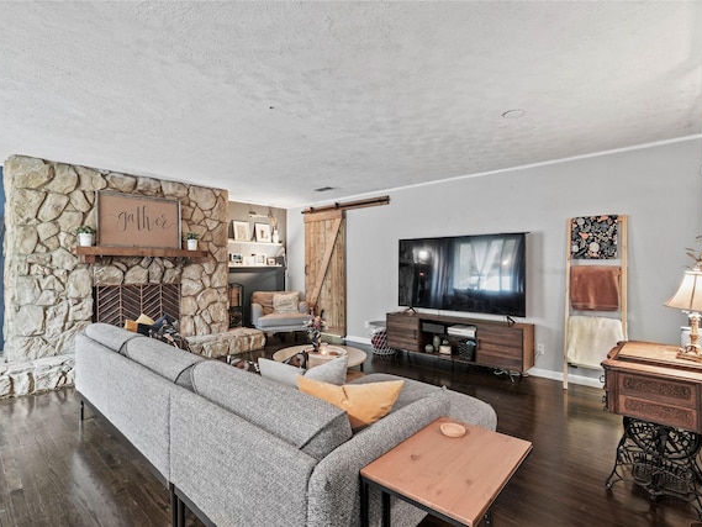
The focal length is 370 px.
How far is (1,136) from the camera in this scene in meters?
3.19

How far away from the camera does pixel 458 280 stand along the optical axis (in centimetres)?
473

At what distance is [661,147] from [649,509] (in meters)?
3.21

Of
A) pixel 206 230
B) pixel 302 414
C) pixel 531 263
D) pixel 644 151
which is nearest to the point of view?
pixel 302 414

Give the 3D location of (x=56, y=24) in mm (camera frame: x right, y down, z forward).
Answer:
(-1408, -1142, 1704)

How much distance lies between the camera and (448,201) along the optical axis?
504cm

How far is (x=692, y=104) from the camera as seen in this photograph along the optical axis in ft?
9.03

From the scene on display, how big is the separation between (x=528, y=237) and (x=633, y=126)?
1.52 m

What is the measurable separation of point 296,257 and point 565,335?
15.3ft

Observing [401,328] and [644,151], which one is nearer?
[644,151]

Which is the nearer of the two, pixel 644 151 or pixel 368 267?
pixel 644 151

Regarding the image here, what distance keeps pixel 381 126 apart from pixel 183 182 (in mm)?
3264

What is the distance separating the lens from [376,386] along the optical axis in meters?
1.58

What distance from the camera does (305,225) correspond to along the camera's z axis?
6.87 metres

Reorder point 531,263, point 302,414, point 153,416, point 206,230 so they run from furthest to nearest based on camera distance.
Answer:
point 206,230, point 531,263, point 153,416, point 302,414

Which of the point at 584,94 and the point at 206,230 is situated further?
the point at 206,230

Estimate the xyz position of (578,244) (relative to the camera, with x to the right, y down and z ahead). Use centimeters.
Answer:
(243, -20, 399)

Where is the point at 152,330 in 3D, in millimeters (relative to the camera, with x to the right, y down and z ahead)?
(-1754, 588, 3174)

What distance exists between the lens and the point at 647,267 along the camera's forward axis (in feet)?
12.1

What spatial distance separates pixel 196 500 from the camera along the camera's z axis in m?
1.63

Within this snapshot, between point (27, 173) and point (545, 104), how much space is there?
16.5 ft

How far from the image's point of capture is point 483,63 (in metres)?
2.13

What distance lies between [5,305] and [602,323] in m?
6.42
